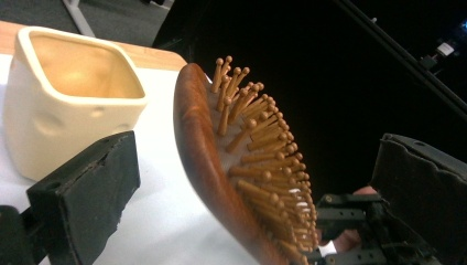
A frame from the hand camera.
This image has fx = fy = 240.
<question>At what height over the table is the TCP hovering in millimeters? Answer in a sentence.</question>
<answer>The fingertips are 187 millimetres off the table.</answer>
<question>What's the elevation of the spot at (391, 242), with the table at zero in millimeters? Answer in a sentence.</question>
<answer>Relative to the table, the height of the spot at (391, 242) is 166 millimetres.</answer>
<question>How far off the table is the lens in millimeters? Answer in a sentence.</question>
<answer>The lens's height over the table is 245 millimetres.</answer>
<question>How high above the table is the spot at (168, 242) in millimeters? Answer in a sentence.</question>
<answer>Relative to the table, the height of the spot at (168, 242) is 0 millimetres.</answer>
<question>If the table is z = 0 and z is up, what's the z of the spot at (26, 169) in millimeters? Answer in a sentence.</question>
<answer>Measured up from the table, the spot at (26, 169) is at 20 millimetres.</answer>
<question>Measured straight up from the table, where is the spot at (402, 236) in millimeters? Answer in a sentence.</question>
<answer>Measured up from the table, the spot at (402, 236) is at 173 millimetres.</answer>
